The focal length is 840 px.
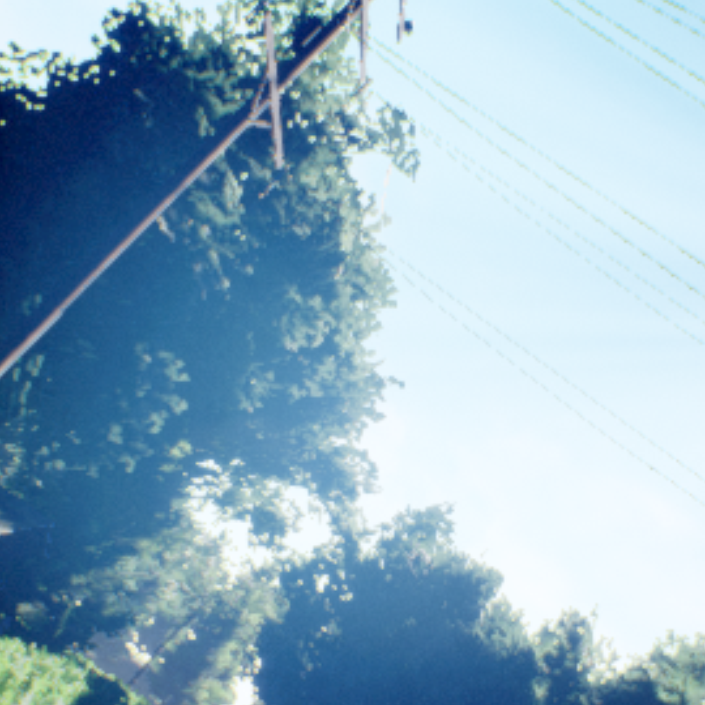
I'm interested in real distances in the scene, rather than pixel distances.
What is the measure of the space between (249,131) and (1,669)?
26.7m

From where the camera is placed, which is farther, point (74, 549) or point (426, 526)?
point (426, 526)

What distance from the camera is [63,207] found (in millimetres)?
35059

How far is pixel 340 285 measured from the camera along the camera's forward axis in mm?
44934

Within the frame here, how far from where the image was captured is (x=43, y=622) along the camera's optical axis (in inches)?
1553

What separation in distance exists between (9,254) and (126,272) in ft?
16.9

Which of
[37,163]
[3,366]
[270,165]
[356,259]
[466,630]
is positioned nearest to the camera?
[3,366]

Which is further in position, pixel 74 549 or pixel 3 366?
pixel 74 549

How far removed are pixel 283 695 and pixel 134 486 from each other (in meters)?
21.4

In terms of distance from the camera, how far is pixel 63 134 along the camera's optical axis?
3441 centimetres

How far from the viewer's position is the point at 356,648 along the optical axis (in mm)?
56784

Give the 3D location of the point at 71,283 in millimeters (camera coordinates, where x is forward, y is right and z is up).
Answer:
(7945, -2501, 565)

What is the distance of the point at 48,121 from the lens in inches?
1360

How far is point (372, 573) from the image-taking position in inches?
2263

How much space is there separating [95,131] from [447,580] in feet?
118

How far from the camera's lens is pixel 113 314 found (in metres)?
36.5

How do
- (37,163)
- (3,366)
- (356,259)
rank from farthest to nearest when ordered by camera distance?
(356,259)
(37,163)
(3,366)

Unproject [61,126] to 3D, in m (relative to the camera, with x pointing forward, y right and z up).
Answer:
(34.45, -10.95, 8.33)

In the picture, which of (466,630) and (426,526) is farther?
(426,526)

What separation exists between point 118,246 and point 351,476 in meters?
43.9

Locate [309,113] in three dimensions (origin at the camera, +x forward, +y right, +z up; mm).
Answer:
(39750, -1758, 10475)

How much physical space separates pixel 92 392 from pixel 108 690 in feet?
55.4

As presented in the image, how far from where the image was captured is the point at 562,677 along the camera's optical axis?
41.9 meters
